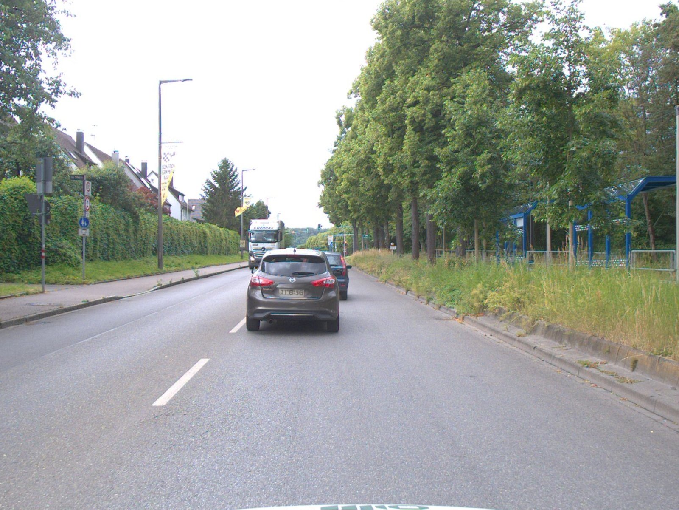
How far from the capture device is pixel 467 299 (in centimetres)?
1670

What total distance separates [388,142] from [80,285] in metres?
15.2

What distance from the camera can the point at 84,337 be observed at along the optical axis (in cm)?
1243

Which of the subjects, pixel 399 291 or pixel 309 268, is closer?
pixel 309 268

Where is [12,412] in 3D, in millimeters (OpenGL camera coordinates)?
(-3161, -1447, -6620)

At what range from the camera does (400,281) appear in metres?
29.1

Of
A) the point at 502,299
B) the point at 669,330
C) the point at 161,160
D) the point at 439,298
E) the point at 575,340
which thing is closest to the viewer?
the point at 669,330

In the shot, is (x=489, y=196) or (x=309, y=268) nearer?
(x=309, y=268)

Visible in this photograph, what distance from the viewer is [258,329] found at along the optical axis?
41.8 ft

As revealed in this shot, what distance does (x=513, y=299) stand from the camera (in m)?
13.7

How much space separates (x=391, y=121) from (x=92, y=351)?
2276 cm

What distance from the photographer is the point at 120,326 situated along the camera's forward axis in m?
14.3

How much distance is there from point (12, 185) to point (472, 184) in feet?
63.0

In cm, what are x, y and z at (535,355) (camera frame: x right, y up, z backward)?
(305, -148, -1067)

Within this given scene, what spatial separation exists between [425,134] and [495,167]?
8727 millimetres

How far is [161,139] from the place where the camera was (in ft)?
135

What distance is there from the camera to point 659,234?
41.9 metres

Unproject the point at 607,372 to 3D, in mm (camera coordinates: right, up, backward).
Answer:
(3251, -1352, -8332)

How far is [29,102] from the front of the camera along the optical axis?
1536 cm

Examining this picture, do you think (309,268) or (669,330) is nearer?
(669,330)

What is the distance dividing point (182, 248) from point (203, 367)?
4981cm

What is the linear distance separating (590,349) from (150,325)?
892 centimetres

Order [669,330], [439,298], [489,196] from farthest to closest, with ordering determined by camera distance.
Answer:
[489,196]
[439,298]
[669,330]
